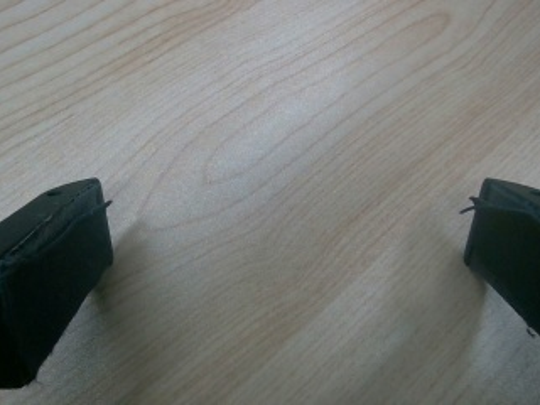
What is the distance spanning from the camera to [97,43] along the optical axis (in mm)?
123

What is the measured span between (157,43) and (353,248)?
3.68 inches

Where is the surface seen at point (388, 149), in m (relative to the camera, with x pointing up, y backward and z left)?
(0.016, -0.110, -0.035)

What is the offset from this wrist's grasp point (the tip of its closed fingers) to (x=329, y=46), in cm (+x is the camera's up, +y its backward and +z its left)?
(5.5, -1.3, -1.3)

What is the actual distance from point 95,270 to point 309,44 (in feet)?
0.319

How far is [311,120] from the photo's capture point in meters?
0.113

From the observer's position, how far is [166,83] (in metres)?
0.117

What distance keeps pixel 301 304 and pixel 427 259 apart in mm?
36

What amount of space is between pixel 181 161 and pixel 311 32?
64 mm

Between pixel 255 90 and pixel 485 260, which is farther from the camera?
pixel 255 90

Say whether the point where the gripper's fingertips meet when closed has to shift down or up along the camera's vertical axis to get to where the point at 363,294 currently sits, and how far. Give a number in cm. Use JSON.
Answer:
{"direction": "down", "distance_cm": 2.1}

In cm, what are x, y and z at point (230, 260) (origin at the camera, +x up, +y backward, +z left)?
(-1.5, -9.6, 1.0)

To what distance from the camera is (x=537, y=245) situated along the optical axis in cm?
6.8

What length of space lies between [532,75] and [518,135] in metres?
0.026

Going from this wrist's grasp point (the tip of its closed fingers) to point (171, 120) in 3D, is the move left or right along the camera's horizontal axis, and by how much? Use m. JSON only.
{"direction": "left", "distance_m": 0.038}

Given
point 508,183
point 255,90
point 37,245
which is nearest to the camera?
point 37,245

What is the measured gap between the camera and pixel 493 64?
0.123 meters

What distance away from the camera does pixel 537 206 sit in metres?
0.070

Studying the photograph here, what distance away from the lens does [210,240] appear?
0.321ft

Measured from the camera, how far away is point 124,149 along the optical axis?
10.8cm

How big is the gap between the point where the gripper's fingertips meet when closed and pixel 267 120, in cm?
2.8

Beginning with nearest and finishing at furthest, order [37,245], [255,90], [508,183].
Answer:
[37,245], [508,183], [255,90]

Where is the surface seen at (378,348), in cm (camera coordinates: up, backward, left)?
(-3.6, -8.9, -2.6)

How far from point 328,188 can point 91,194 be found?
0.200ft

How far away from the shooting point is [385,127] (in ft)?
0.370

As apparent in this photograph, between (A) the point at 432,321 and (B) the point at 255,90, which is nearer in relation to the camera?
(A) the point at 432,321

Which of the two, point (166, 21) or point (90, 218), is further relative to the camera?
point (166, 21)
